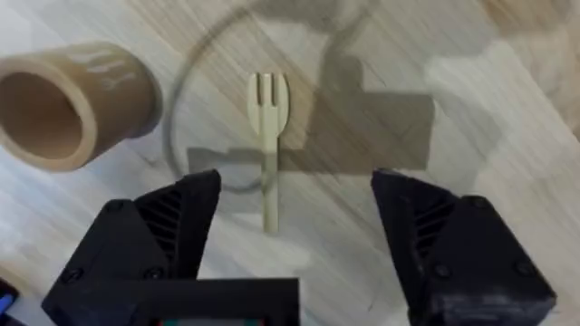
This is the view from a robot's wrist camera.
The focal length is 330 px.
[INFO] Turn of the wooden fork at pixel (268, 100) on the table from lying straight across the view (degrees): 89
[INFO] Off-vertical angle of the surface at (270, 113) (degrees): 84
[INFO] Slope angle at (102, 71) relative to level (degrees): 90
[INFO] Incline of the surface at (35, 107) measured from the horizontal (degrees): 84
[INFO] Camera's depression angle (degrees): 63
